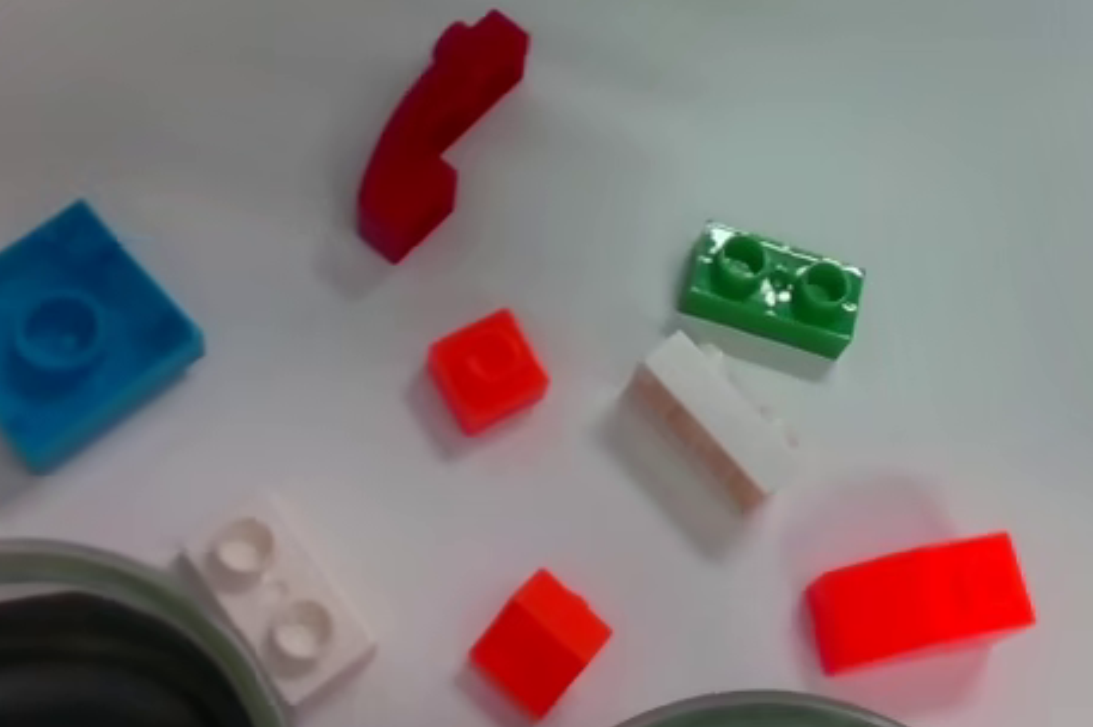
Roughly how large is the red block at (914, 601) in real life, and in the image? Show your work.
Physical span ≈ 3.5 cm
Edge pixels: (814, 625), (1021, 576)
Apparent span = √((1021 − 814)² + (625 − 576)²) = 213 px
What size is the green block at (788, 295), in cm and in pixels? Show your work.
Physical span ≈ 3.1 cm
Edge pixels: (691, 264), (855, 316)
Apparent span = √((855 − 691)² + (316 − 264)²) = 172 px
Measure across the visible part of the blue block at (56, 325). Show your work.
Physical span ≈ 3.3 cm
Edge pixels: (1, 251), (124, 416)
Apparent span = √((124 − 1)² + (416 − 251)²) = 206 px
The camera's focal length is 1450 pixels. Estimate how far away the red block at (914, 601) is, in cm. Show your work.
Depth = focal length × physical span / apparent span = 1450 × 3.5 / 213 = 23.8 cm
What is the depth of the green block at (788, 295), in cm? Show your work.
Depth = focal length × physical span / apparent span = 1450 × 3.1 / 172 = 26.1 cm
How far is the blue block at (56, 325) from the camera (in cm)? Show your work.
Depth = focal length × physical span / apparent span = 1450 × 3.3 / 206 = 23.2 cm
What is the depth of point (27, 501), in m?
0.230
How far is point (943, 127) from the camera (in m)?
0.300
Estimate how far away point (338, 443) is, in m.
0.244
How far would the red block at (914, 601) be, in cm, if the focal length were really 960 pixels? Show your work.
Depth = focal length × physical span / apparent span = 960 × 3.5 / 213 = 15.8 cm
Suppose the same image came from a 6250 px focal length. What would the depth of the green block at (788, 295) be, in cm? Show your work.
Depth = focal length × physical span / apparent span = 6250 × 3.1 / 172 = 112.6 cm
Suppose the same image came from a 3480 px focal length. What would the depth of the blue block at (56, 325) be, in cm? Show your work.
Depth = focal length × physical span / apparent span = 3480 × 3.3 / 206 = 55.7 cm
